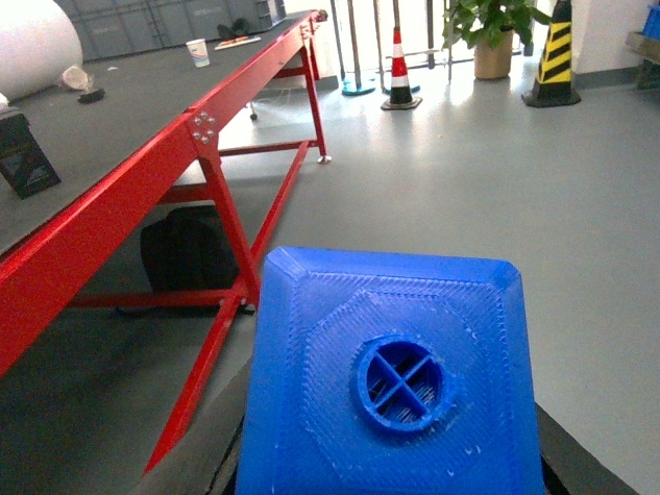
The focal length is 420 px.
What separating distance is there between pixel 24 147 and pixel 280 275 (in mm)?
867

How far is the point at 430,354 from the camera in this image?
0.06 meters

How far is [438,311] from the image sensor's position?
67 millimetres

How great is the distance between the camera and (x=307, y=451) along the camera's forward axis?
0.202 ft

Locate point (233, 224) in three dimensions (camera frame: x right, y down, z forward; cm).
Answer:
(-29.6, -6.9, 128.8)

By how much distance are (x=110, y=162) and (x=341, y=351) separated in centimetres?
91.9

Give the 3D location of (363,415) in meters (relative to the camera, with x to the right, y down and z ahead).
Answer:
(0.005, 0.025, 0.061)

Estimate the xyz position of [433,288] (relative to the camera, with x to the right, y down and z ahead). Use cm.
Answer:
(1.7, 0.7, 6.8)

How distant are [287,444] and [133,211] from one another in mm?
852

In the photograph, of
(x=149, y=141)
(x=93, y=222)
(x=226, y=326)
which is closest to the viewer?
(x=93, y=222)

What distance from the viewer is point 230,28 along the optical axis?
2.11 metres

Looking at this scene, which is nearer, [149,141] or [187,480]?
[187,480]

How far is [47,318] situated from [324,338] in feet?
2.23

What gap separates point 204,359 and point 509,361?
4.276ft

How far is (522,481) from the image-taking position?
0.06 meters

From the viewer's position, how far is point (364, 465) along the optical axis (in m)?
0.06

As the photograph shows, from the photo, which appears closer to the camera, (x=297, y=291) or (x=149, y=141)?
(x=297, y=291)

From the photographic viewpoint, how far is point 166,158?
94.5 centimetres

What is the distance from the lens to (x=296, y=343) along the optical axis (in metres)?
0.06

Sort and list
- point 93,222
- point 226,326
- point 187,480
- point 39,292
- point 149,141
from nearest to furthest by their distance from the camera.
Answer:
point 187,480, point 39,292, point 93,222, point 149,141, point 226,326

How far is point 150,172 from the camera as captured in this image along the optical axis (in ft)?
2.90

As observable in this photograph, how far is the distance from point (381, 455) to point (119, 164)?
2.947 ft
